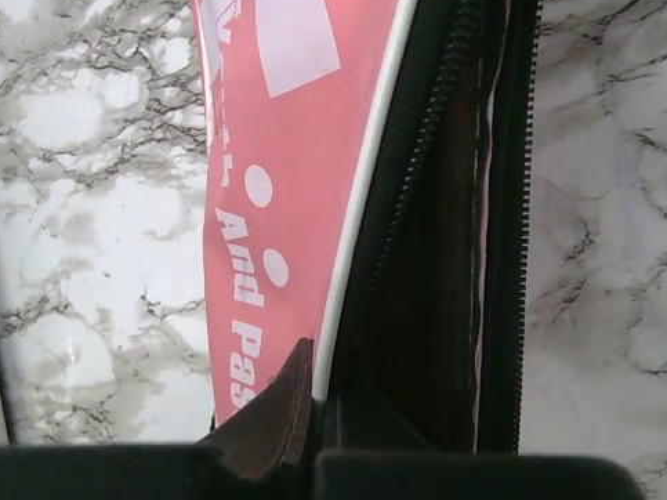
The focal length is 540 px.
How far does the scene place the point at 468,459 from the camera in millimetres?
33

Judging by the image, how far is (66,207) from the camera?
361mm

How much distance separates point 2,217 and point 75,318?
100 mm

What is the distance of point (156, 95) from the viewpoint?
33.5 centimetres

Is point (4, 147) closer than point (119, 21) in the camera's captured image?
No

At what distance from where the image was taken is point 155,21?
339mm

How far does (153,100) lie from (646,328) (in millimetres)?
293

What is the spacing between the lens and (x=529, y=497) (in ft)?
0.10

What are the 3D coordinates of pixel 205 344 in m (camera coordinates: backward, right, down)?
(-0.307, -0.073, 0.054)

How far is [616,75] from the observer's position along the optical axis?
0.753 feet

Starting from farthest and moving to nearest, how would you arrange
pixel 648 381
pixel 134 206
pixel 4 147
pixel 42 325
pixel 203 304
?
1. pixel 4 147
2. pixel 42 325
3. pixel 134 206
4. pixel 203 304
5. pixel 648 381

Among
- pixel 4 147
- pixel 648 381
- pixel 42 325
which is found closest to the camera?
pixel 648 381

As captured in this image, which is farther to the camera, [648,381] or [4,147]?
[4,147]

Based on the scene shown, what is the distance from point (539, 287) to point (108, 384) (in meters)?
0.26

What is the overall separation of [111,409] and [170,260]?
0.10 meters

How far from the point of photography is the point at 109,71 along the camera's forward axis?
1.156 ft

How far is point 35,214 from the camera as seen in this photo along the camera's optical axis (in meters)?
0.37

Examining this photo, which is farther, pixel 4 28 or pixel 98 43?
pixel 4 28

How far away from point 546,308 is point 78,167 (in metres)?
0.30

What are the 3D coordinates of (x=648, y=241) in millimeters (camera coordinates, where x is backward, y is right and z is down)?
(-219, 131, -4)

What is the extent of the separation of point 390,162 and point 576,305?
0.523 ft

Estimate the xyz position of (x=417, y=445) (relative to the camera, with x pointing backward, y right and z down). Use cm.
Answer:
(-7.7, 1.2, 2.8)

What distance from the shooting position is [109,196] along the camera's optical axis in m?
0.35
